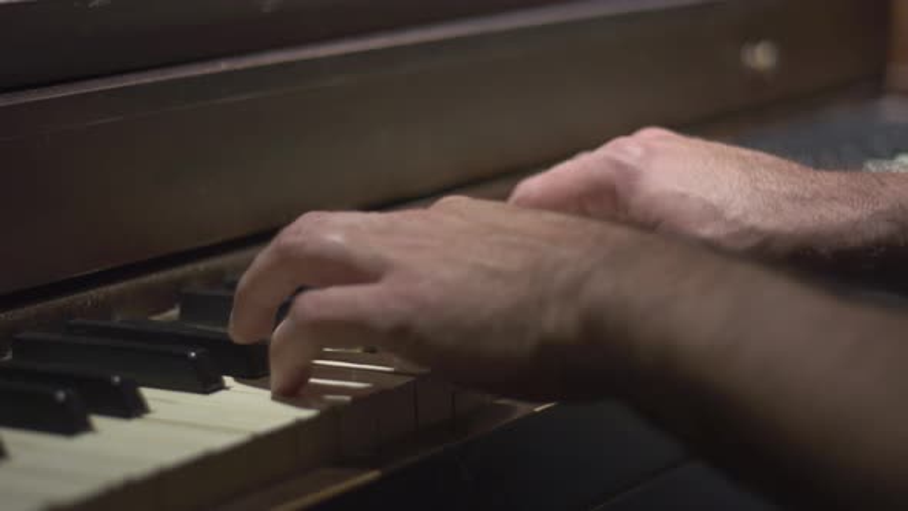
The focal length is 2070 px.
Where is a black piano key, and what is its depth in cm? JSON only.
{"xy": [125, 360], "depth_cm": 68.4}
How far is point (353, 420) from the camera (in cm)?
65.1
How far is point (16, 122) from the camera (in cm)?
70.9
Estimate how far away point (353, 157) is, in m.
0.84
